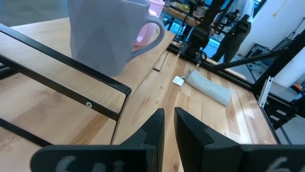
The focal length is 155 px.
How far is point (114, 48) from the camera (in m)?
0.182
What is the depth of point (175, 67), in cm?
69.1
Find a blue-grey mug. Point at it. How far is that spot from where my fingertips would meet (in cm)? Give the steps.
Where the fingertips would meet: at (168, 114), depth ~ 11.0 cm
Blue-grey mug: at (110, 33), depth ~ 16.7 cm
Forward = object depth - fingertip depth = 16.7 - 11.0 = 5.7 cm
Right of the fingertips ~ -5.8 cm
Down from the fingertips ~ -7.7 cm
Straight-line distance = sqrt(forward**2 + right**2 + down**2) = sqrt(5.7**2 + (-5.8)**2 + (-7.7)**2) = 11.2 cm
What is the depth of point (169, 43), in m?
0.434
